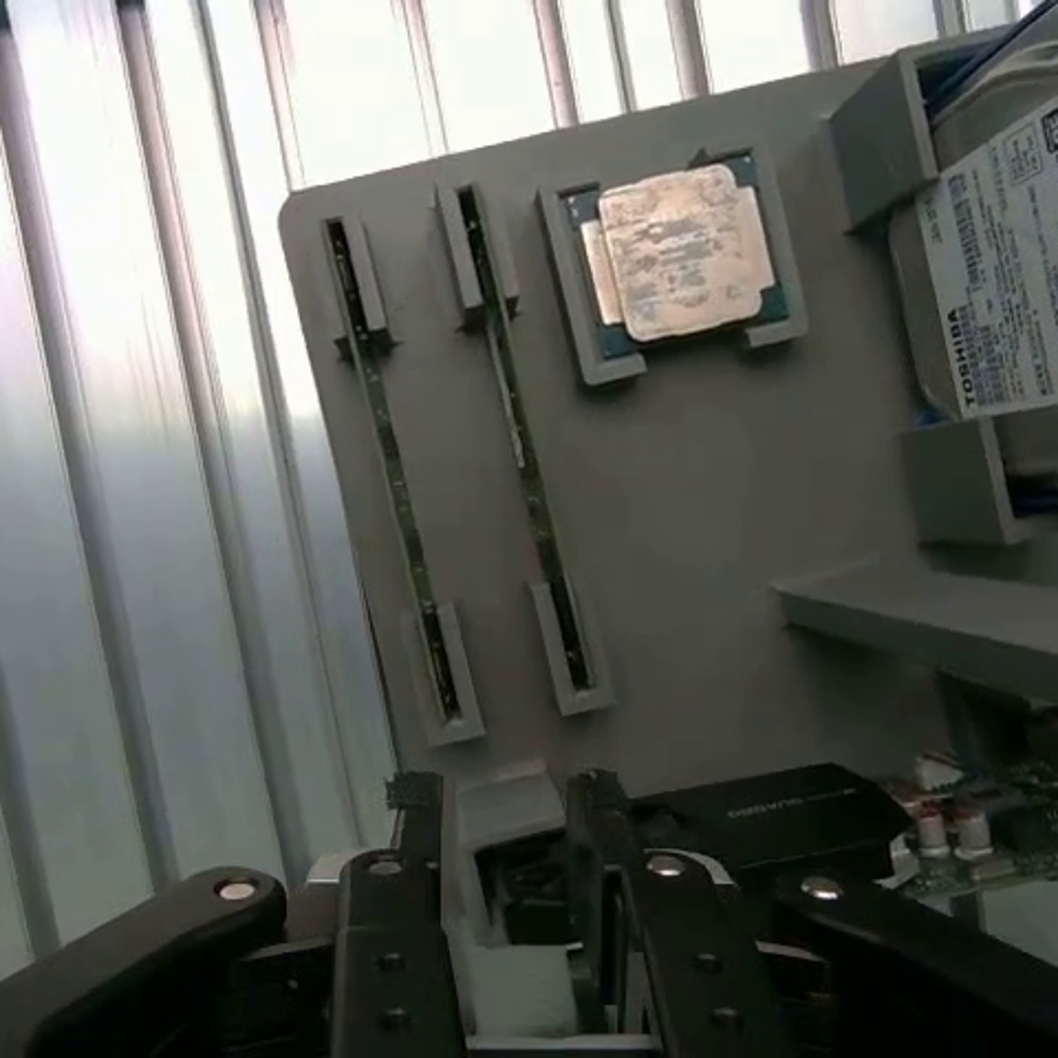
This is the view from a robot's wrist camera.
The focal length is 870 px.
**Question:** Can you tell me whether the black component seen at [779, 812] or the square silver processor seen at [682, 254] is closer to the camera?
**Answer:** Closer: the black component

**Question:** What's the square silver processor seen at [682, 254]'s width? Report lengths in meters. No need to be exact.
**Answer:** About 0.05 meters across.

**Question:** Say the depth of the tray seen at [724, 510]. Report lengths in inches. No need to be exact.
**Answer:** Roughly 10 inches from the viewpoint.

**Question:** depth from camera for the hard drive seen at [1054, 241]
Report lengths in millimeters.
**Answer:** 183 millimeters.

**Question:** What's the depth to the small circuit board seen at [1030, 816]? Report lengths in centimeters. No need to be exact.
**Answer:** Depth: 19 centimeters.

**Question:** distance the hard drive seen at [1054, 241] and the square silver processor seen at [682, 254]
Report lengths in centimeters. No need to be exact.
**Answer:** Around 9 centimeters.

